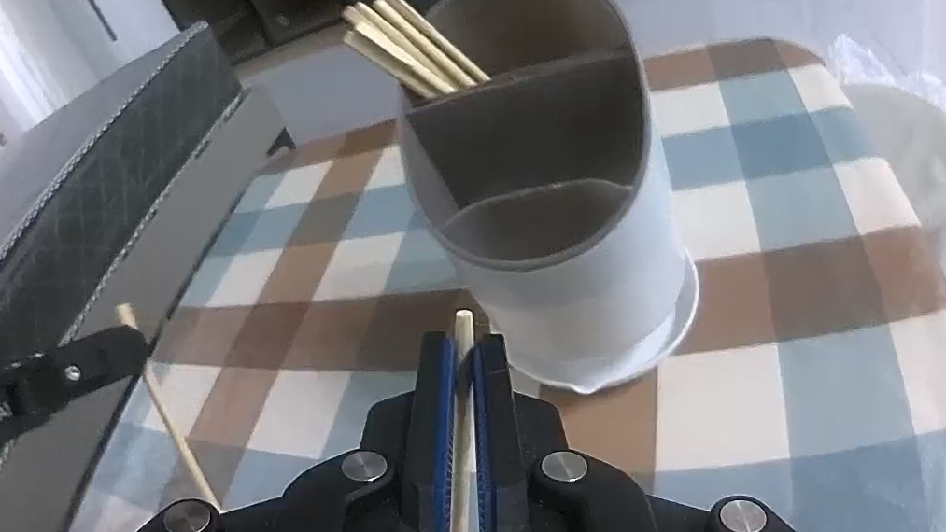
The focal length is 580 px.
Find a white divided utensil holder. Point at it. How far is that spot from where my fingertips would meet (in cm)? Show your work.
Where the fingertips would meet: pixel (468, 360), depth ≈ 12.9 cm
White divided utensil holder: pixel (571, 227), depth ≈ 22.3 cm
Forward = object depth − fingertip depth = 22.3 − 12.9 = 9.4 cm
Right of the fingertips ≈ 4.1 cm
Down from the fingertips ≈ -2.7 cm
Total distance = √(forward² + right² + down²) = √(9.4² + 4.1² + (-2.7)²) = 10.6 cm
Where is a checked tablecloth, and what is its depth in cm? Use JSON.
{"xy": [823, 320], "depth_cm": 24.5}
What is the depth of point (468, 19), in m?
0.259
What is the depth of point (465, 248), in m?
0.232
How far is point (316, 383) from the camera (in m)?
0.348
